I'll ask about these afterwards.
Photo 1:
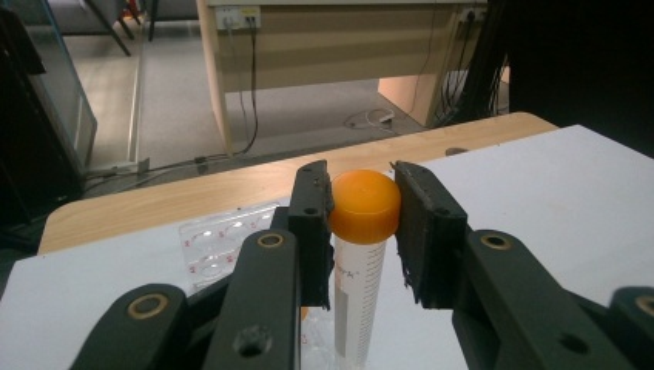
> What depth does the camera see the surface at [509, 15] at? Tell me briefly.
Roughly 1.34 m.
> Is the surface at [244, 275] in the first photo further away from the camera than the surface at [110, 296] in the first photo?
no
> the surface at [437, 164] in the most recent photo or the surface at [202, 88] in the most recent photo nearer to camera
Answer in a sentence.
The surface at [437, 164] in the most recent photo is closest.
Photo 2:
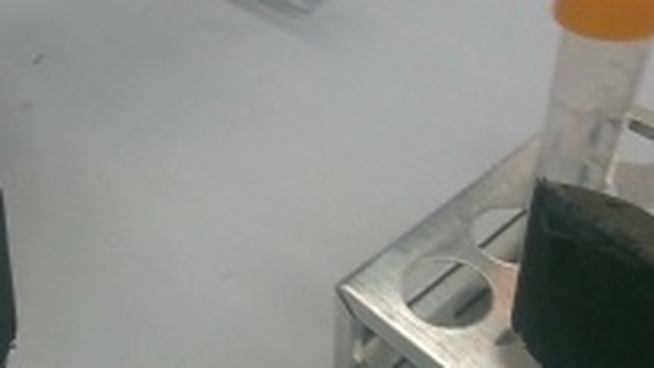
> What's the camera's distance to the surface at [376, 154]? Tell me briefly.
About 0.29 m from the camera.
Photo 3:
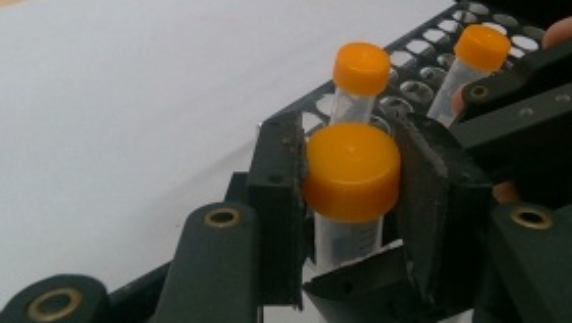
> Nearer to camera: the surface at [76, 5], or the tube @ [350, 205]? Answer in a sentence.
The nearer one is the tube @ [350, 205].
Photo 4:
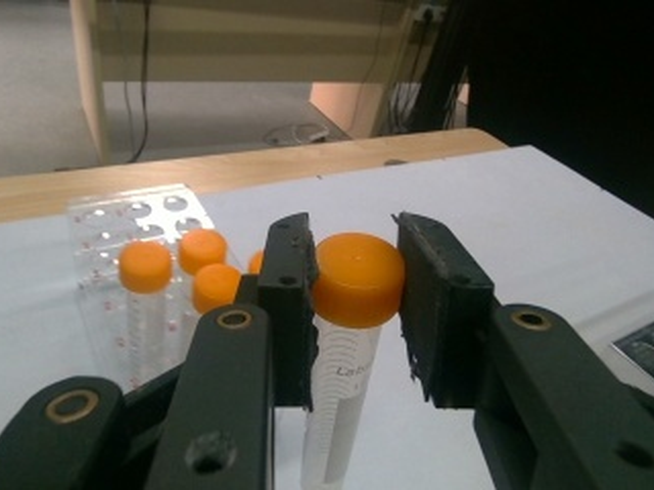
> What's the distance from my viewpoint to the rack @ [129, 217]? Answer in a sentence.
It's about 0.27 m away.
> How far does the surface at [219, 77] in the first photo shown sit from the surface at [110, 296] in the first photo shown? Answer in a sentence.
They're about 1.30 m apart.
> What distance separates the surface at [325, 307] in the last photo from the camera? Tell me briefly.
Approximately 0.10 m.
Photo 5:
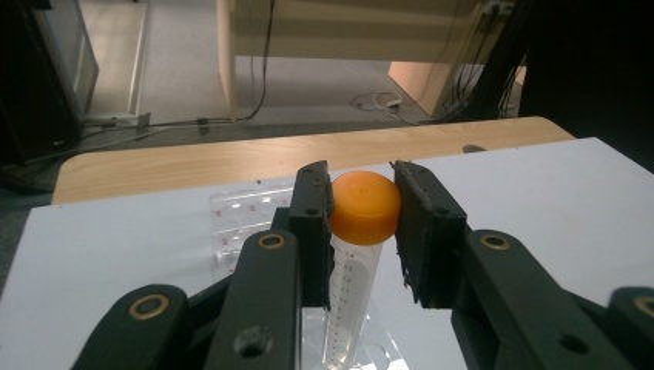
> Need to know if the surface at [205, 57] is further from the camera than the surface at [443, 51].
yes
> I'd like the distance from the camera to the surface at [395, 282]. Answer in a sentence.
The camera is 0.30 m from the surface at [395, 282].
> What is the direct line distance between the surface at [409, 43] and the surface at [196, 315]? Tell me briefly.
Somewhere around 1.73 m.
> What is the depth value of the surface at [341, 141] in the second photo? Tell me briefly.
Roughly 0.30 m.
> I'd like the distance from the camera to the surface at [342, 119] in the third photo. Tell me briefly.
Depth: 0.18 m.
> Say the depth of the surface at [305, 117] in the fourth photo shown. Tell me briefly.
Somewhere near 2.26 m.
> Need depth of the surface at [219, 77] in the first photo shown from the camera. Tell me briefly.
Close to 1.43 m.
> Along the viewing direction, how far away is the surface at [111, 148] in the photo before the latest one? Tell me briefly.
Close to 1.64 m.
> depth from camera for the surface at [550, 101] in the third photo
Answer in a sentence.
The camera is 0.12 m from the surface at [550, 101] in the third photo.
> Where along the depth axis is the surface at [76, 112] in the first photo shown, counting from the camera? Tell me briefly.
Estimated at 1.45 m.
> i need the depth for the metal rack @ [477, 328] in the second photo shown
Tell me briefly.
0.14 m, roughly.
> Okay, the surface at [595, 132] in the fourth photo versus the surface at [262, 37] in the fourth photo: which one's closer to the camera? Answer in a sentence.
I'd say the surface at [595, 132] in the fourth photo.
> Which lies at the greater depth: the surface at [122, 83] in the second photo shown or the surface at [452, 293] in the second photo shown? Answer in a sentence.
The surface at [122, 83] in the second photo shown is deeper.
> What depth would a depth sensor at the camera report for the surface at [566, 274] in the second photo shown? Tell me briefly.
About 0.09 m from the camera.
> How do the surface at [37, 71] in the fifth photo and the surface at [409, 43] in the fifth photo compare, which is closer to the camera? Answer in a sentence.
The surface at [37, 71] in the fifth photo is nearer.
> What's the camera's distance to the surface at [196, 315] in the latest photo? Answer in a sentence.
It's about 0.06 m away.
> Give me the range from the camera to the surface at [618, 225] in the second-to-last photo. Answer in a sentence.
That's 0.55 m.
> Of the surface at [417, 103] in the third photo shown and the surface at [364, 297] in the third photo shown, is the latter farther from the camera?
no
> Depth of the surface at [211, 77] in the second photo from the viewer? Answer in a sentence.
The surface at [211, 77] in the second photo sits about 0.33 m away.
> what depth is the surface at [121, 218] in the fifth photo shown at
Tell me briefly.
Depth: 0.30 m.
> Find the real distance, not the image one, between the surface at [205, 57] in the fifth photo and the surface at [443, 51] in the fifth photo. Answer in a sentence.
I'd say 1.44 m.
